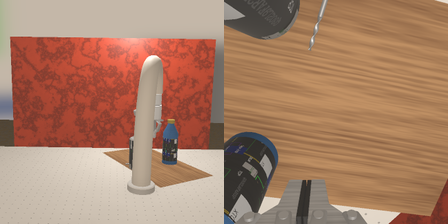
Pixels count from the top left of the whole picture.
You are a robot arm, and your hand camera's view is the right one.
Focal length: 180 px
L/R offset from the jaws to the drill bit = Right: 0.6 cm.
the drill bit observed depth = 17.0 cm.
